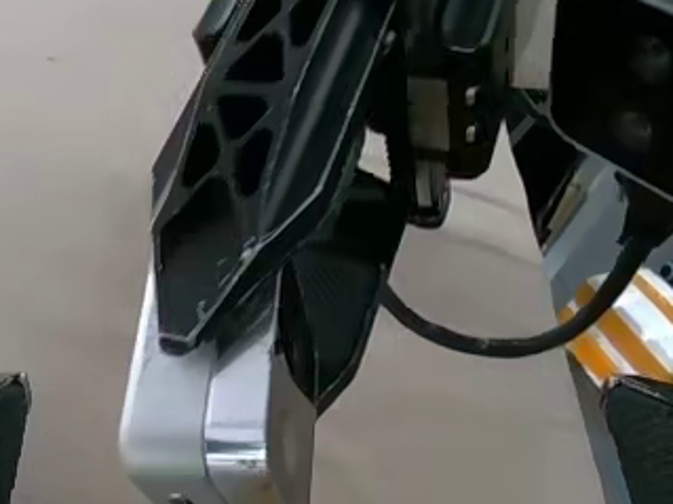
What is the distance between the camera and the spot at (292, 41) in centimetres? No need to be exact. Say it as you would aloud.
Thirteen centimetres.
What distance is the spot at (169, 268) from the camera at in centimetres? No need to be exact. Say it as you would aloud.
Twelve centimetres.
Estimate the distance from the camera to the spot at (178, 178). In centimetres, please. No need to be exact. Say it as you would aloud.
Twelve centimetres.
From the camera, how far is the spot at (627, 125) in centimetres? No need to be exact. Say it as you would aloud.
Sixteen centimetres.
Can you tell how far the spot at (465, 146) is from the camera in centimetres? No need to be exact. Say it as you would aloud.
Seventeen centimetres.
I need to know: is the spot at (456, 121) nearer the camera than the spot at (262, 317) is?
No.
How far do you reckon the spot at (465, 146) is from the spot at (178, 178) in centimetres? No need to be exact. Say it as you would aloud.
Seven centimetres.
